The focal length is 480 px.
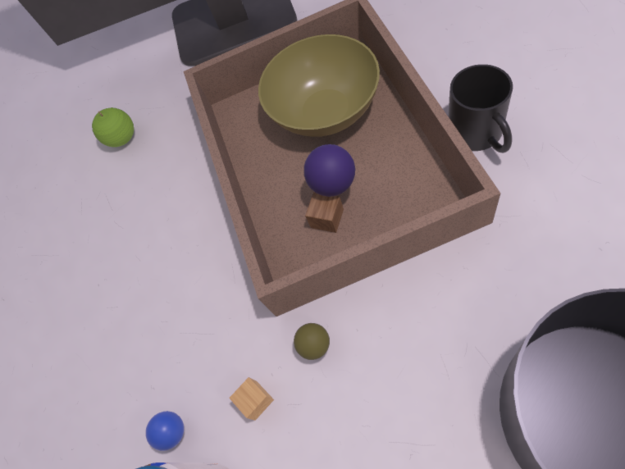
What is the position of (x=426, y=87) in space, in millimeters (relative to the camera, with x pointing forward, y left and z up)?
(623, -149, 193)

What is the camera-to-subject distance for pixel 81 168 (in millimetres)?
793

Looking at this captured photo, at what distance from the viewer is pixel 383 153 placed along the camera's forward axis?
67.8 cm

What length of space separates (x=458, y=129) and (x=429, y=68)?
0.16m

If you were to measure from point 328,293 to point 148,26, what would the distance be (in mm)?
661

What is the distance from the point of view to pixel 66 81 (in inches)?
35.39

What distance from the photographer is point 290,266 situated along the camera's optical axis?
2.074 feet

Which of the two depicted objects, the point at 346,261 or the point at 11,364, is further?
the point at 11,364

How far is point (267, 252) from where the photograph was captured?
648 mm

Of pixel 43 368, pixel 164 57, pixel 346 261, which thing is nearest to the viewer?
pixel 346 261

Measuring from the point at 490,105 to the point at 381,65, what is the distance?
7.26 inches

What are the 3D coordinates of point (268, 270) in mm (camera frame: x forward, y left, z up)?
(624, 57, -48)

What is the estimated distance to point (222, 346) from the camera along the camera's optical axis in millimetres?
607

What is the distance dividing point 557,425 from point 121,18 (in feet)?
2.87

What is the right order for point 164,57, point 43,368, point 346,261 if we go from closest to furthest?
point 346,261 → point 43,368 → point 164,57

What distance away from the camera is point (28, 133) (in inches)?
33.80

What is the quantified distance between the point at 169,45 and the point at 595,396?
85.6cm

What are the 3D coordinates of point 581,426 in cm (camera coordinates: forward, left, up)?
(48.4, -27.4, -19.6)

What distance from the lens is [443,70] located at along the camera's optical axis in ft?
2.38

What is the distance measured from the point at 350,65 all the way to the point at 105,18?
17.01 inches

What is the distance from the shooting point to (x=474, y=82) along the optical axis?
0.63 m

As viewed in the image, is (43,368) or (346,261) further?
(43,368)

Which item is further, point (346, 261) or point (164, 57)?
point (164, 57)
